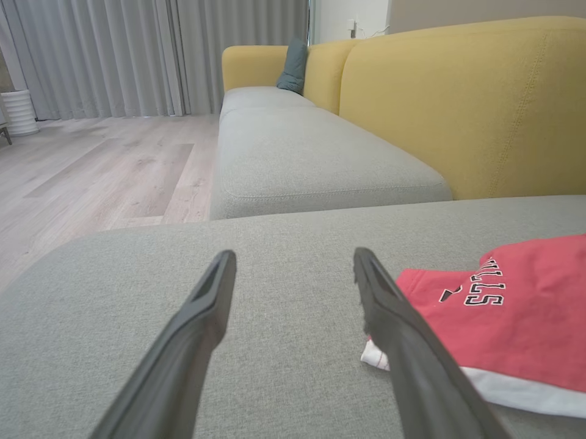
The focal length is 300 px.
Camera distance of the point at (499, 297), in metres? 0.221 metres
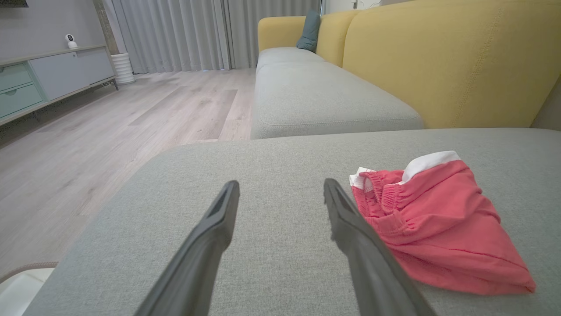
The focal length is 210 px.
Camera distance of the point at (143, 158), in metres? 1.163 metres
